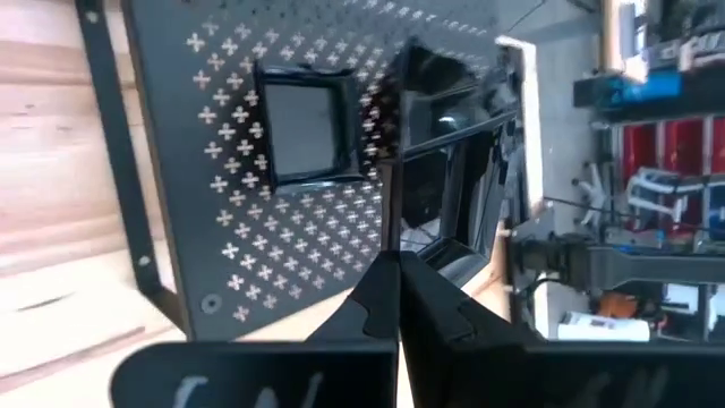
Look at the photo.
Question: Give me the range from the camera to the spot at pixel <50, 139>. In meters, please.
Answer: 0.2 meters

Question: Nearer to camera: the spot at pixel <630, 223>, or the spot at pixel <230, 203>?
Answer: the spot at pixel <230, 203>

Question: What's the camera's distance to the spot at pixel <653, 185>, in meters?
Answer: 3.3 meters

